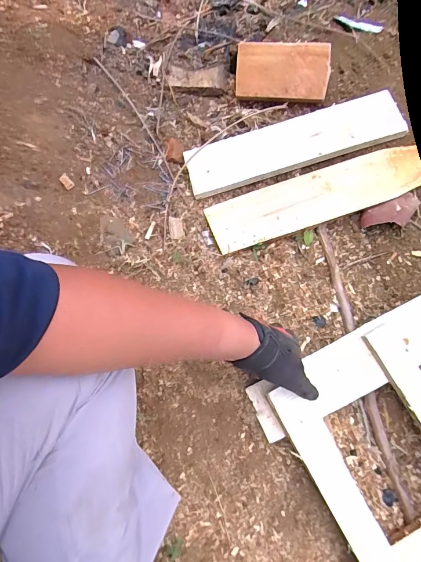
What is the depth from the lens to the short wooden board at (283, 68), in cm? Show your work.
Edge pixels: (235, 73), (330, 74)
Real size parallel to the image plane ≈ 17.3 cm
Apparent size = √((330 − 235)² + (74 − 73)²) = 95 px
Focal length ≈ 360 px
Distance from the camera = focal length × real size ÷ apparent size = 360 × 17.3 ÷ 95 = 65.6 cm
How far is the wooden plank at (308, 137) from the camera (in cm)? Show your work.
Edge pixels: (188, 177), (399, 110)
Real size parallel to the image plane ≈ 39.4 cm
Apparent size = √((399 − 188)² + (177 − 110)²) = 221 px
Distance from the camera = focal length × real size ÷ apparent size = 360 × 39.4 ÷ 221 = 64.2 cm
